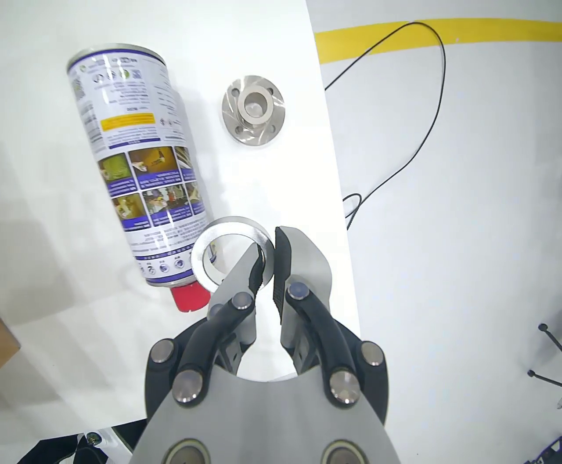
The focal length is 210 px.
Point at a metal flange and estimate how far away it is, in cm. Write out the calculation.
Position in the image: (252, 103)
Opposite edges: (253, 75), (253, 145)
Size in the image = 145 - 75 = 70 px
True size: about 6.2 cm
Distance = focal length * true size / size in the image = 210 * 6.2 / 70 = 18.6 cm
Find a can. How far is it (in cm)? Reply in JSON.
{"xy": [125, 102], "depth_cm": 12.5}
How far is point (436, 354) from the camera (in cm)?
115.1
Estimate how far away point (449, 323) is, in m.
1.113
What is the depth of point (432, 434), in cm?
132.4
